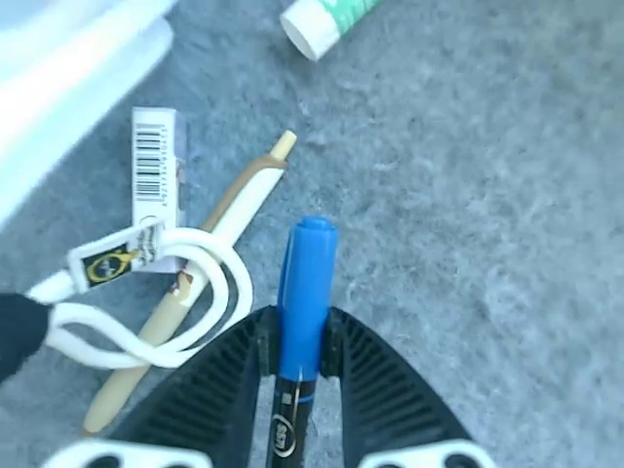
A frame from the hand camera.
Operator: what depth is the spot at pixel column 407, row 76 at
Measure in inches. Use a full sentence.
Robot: Relative to the camera, the spot at pixel column 407, row 76 sits at a depth of 6.8 in.
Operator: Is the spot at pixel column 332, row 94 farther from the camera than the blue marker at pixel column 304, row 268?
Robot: yes
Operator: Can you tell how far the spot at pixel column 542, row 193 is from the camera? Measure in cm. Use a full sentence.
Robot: The estimated depth of the spot at pixel column 542, row 193 from the camera is 17.6 cm.
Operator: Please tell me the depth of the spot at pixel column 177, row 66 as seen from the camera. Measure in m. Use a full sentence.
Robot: The estimated depth of the spot at pixel column 177, row 66 from the camera is 0.173 m.
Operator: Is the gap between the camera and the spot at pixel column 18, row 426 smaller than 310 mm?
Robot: yes
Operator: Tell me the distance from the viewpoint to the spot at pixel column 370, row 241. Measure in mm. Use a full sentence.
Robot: The camera sees the spot at pixel column 370, row 241 at a depth of 176 mm.
